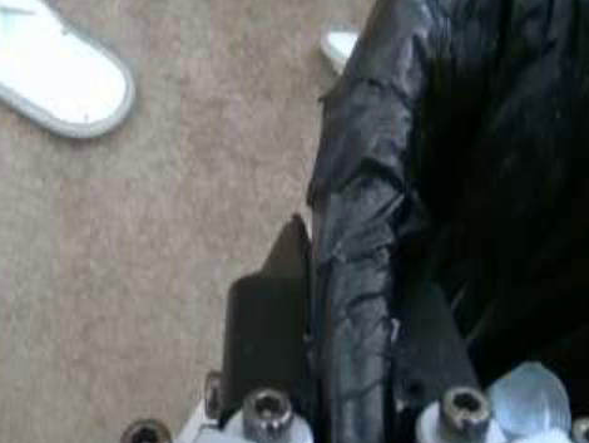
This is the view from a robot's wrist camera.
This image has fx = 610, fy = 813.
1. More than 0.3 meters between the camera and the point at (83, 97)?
Yes
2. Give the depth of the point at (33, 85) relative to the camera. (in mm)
516 millimeters
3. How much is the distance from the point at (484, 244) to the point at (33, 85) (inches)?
17.4 inches
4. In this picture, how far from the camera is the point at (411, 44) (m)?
0.133 meters
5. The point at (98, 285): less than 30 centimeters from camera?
No
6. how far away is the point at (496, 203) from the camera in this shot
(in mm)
176 millimeters
